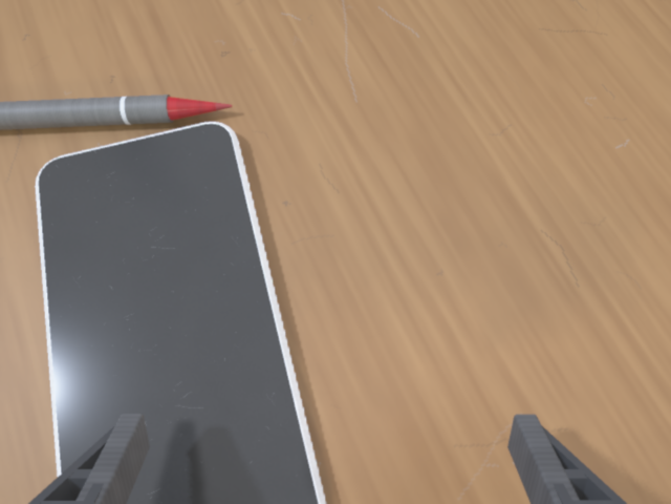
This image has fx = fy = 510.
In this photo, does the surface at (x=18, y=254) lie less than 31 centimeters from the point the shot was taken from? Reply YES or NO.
YES
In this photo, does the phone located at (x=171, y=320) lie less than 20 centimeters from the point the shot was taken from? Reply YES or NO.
YES
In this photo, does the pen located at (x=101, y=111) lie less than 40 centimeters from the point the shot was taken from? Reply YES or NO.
YES
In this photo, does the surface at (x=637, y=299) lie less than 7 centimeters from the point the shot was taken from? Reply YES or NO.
NO
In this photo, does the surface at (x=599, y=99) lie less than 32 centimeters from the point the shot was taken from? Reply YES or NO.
YES
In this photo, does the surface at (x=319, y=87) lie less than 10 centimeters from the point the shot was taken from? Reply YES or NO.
NO
